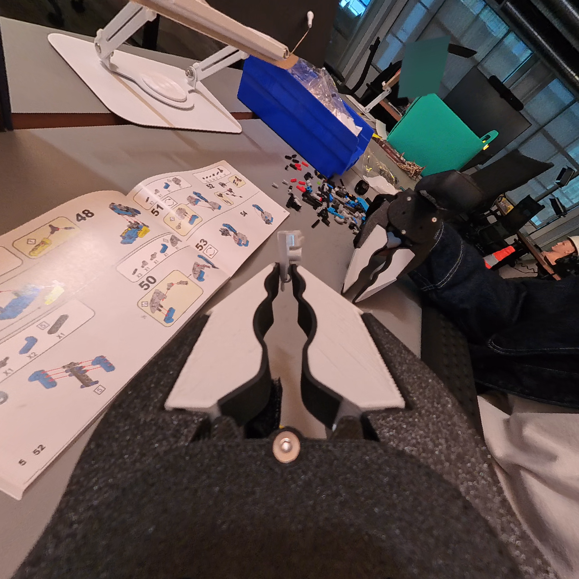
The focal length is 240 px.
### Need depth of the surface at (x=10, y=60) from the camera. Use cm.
25.4 cm

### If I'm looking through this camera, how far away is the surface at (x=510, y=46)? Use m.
4.476 m

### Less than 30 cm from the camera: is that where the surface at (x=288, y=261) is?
yes

